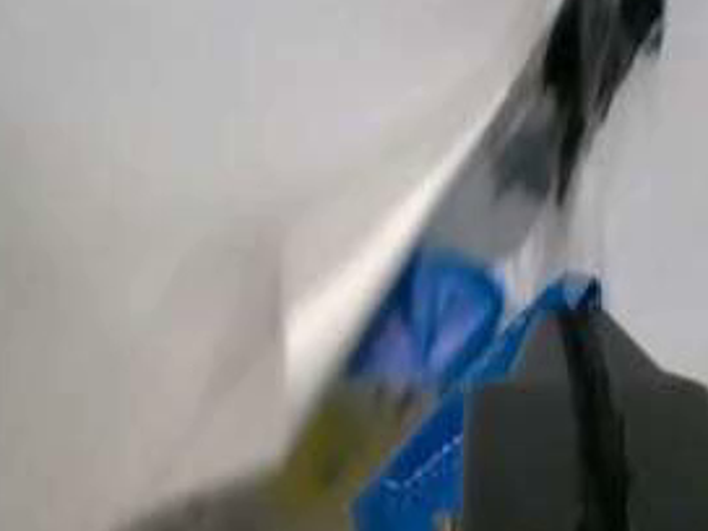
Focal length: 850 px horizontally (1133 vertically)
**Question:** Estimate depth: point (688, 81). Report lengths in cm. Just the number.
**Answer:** 45

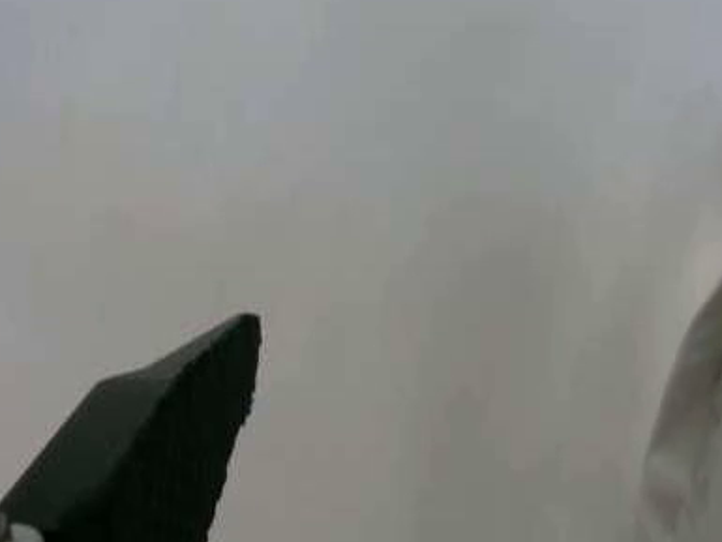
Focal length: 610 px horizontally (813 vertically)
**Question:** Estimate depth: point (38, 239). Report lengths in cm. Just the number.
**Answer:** 54

